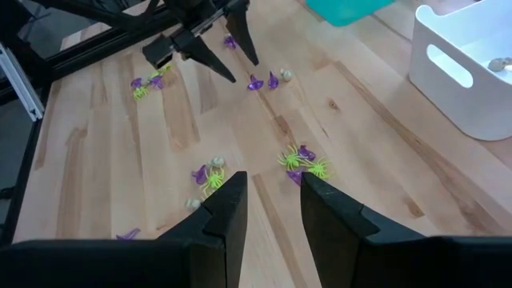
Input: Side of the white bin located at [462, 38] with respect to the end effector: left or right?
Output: right
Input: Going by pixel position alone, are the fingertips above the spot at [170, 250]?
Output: yes
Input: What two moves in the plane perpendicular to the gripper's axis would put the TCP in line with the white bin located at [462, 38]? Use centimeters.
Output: 23.4 cm to the right, 6.5 cm up
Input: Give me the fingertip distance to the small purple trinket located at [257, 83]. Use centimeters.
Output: roughly 28.8 cm
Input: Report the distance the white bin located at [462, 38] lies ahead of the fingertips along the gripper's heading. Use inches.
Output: roughly 9.1 in
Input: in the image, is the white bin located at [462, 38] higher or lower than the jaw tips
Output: higher
